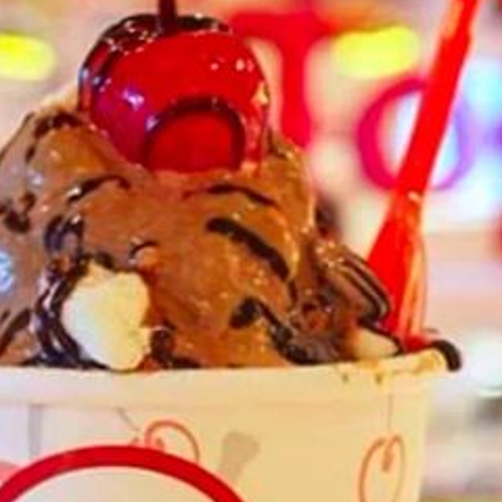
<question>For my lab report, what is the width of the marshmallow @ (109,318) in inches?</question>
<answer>approximately 0.5 inches</answer>
